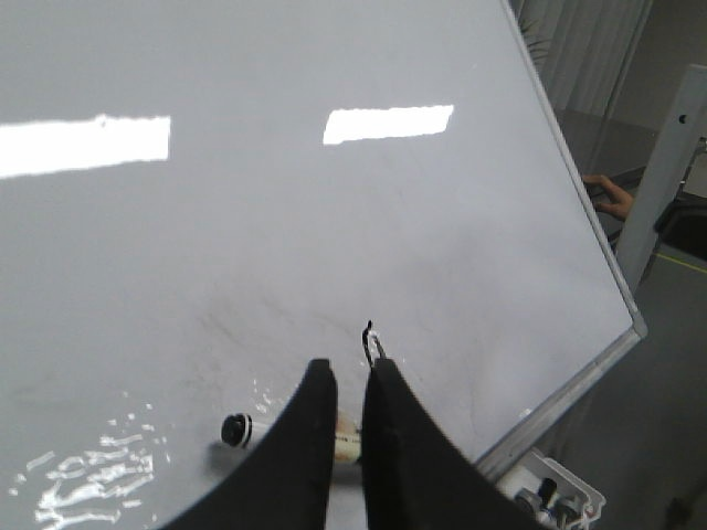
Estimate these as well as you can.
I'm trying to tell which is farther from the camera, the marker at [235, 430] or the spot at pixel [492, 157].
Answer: the spot at pixel [492, 157]
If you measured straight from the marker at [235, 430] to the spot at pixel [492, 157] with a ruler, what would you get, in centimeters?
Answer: 36.4 centimetres
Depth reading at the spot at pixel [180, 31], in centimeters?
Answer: 35.0 centimetres
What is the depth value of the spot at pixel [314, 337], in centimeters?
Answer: 35.0 centimetres
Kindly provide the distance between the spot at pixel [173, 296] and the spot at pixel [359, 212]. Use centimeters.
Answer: 15.5 centimetres
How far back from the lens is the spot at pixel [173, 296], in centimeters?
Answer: 30.4 centimetres
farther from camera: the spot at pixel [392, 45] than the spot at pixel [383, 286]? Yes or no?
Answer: yes
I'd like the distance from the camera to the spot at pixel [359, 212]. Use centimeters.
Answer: 40.5 centimetres
